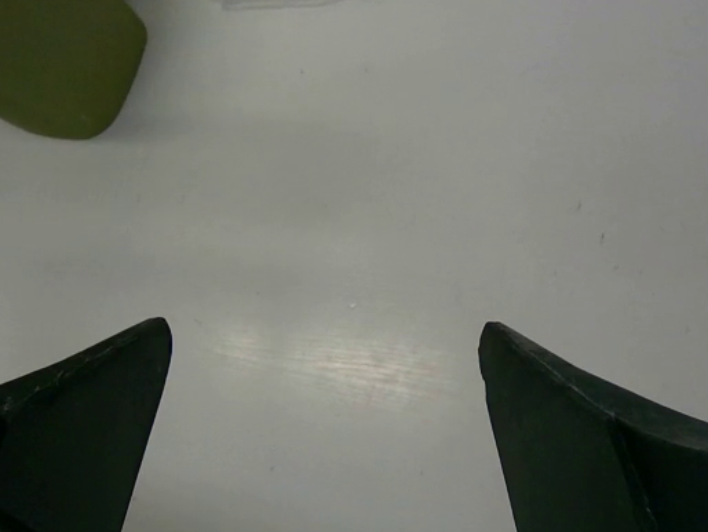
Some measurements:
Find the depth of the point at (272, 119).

632 millimeters

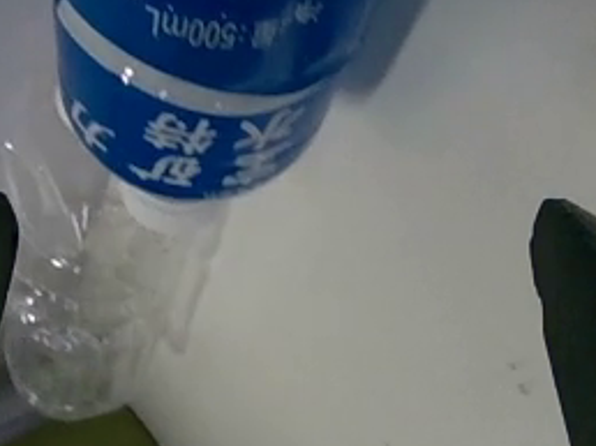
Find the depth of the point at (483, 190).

183 millimeters

